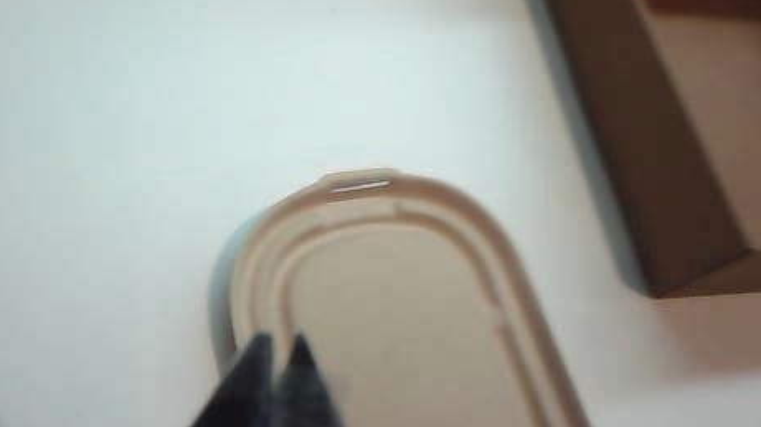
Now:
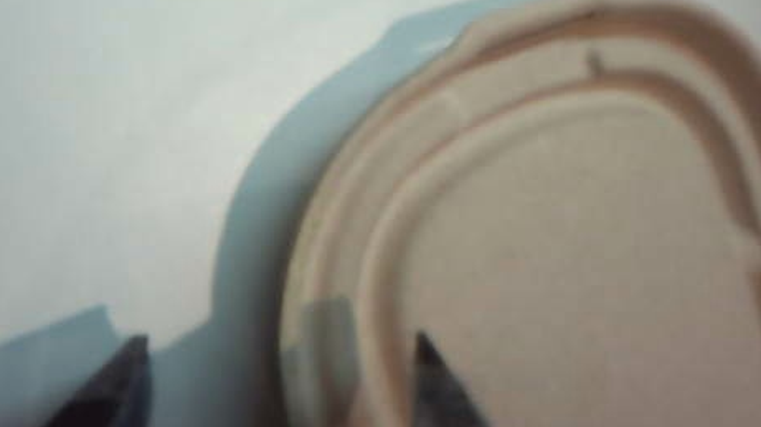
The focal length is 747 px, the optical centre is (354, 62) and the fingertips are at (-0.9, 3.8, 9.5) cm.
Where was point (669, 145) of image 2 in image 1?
[444, 254]
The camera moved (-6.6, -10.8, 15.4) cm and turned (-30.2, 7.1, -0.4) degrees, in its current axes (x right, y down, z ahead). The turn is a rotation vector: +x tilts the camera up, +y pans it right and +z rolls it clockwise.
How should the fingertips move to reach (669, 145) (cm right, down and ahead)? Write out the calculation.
In image 1: (444, 254)
Lens distortion: small
Corrected for the turn = (444, 254) rotated by (30.2, -7.1, 0.4) degrees = (349, -149)
Disparity in x = 349 - 669 = -320 px
Pixels from centre = 349 - 354 = -5 px
Depth = (focal length · move right - pixels from centre · move ahead) / disparity = (747 · (-6.6) - (-5) · 15.4) / (-320) = (-4930.2 - (-77)) / (-320) = -4853.2 / (-320) = 15.2 cm
Right of the camera = (x - centre x) · depth / focal length = (669 - 354) · 15.2 / 747 = 6.4 cm
Down from the camera = (y - centre y) · depth / focal length = (145 - 62) · 15.2 / 747 = 1.7 cm
From the fingertips = (right, down, depth) - fingertips = (6.4, 1.7, 15.2) - (-0.9, 3.8, 9.5) = (7.3, -2.1, 5.7) cm
Would closing now pinch that exact spot? no
